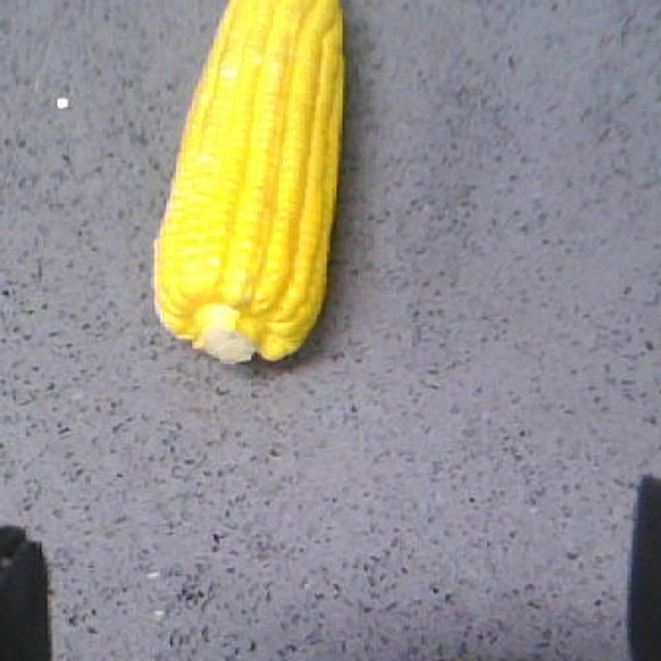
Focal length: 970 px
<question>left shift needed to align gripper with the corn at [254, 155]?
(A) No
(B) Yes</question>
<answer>B</answer>
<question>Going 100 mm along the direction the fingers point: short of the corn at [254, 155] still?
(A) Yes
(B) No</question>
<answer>A</answer>
